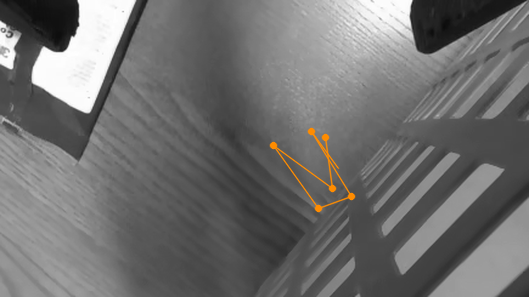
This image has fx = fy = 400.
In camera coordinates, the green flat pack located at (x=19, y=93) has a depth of three hundred four millimetres.
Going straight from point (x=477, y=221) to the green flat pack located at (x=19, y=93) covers three hundred thirty-five millimetres.
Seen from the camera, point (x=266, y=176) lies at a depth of two hundred ninety-three millimetres.
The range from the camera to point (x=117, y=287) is three hundred twenty-one millimetres.
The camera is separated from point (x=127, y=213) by three hundred eleven millimetres.
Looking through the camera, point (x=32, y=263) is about three hundred twenty-nine millimetres away.
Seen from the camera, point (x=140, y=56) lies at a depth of two hundred ninety-three millimetres.
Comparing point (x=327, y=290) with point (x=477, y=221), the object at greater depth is point (x=327, y=290).
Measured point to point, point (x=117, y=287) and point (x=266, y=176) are one hundred sixty-one millimetres apart.
